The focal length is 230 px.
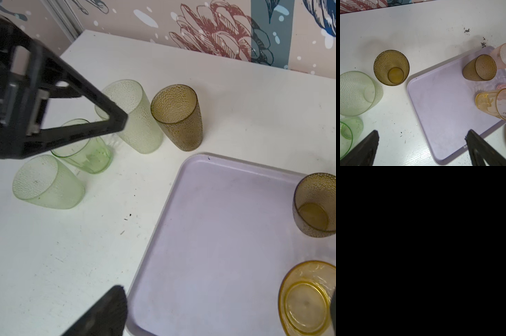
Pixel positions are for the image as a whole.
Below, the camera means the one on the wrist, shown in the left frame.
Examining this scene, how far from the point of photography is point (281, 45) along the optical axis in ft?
1.464

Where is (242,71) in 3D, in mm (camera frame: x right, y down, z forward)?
(166, -204, 497)

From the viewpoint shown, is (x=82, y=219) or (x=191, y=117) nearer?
(x=191, y=117)

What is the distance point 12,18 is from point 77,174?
44.9 cm

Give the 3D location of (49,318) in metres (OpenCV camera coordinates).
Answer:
(-0.162, 0.204, 0.403)

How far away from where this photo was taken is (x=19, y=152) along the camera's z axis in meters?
0.174

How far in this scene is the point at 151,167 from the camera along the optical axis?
0.462m

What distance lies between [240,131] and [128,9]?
430mm

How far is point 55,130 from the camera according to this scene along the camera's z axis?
190 millimetres

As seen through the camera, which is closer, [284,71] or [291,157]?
[291,157]

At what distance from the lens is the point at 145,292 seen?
0.365m

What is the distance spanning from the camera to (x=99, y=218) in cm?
45.0

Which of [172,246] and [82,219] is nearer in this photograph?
[172,246]

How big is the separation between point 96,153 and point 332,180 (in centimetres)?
38.2

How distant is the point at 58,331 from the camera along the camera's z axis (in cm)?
39.0

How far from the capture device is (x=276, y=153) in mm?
385

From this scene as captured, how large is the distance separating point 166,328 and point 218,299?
7.7 centimetres
